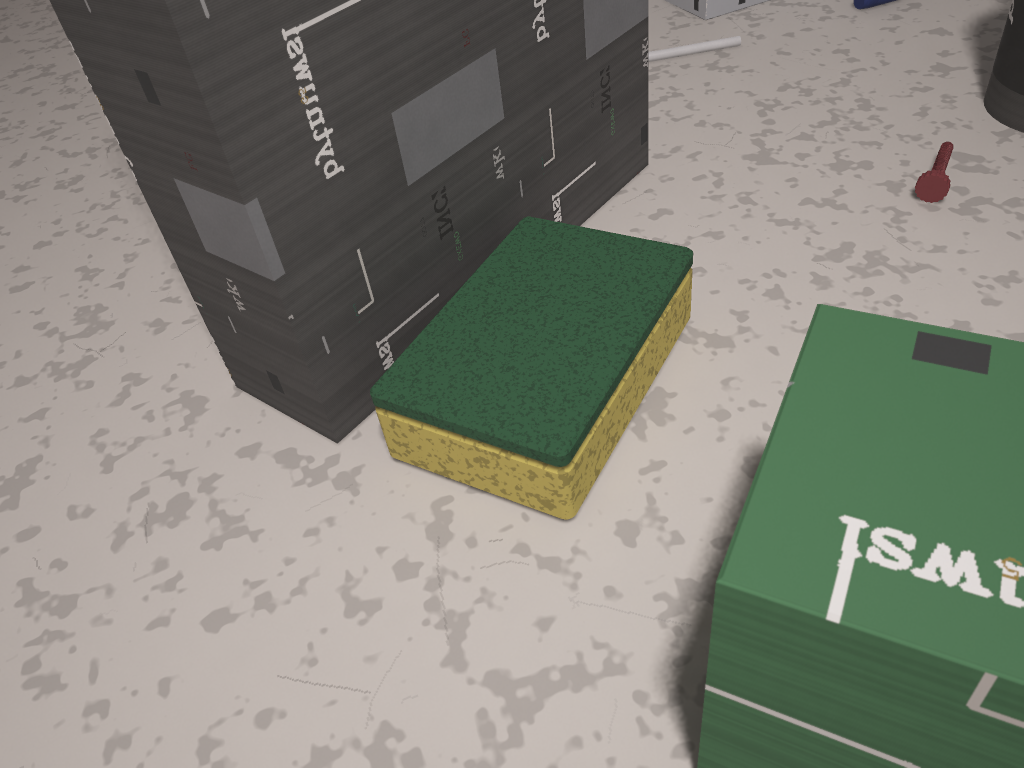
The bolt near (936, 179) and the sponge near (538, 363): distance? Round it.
7 inches.
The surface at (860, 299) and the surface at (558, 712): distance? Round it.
7 inches.
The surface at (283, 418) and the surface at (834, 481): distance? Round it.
7 inches.
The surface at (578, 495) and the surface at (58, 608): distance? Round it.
6 inches.
